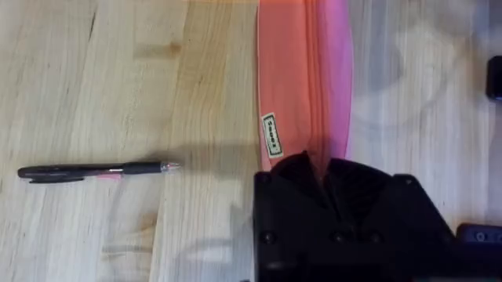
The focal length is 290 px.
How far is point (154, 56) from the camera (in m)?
0.29
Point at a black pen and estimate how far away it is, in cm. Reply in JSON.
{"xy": [58, 173], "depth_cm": 26.0}
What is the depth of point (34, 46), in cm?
28.2
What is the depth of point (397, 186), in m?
0.14
